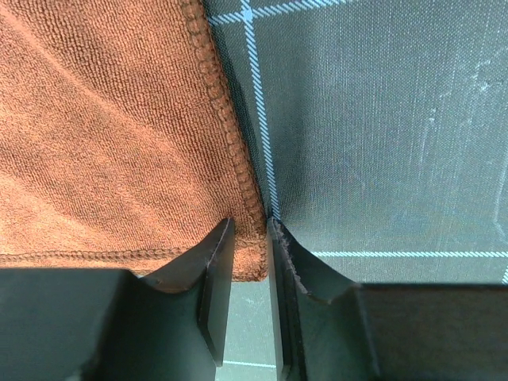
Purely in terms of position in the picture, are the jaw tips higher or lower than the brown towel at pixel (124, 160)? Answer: Lower.
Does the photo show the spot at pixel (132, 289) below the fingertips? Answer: Yes.
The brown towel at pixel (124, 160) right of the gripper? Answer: No.
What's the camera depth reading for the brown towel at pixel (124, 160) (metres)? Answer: ~0.141 m.
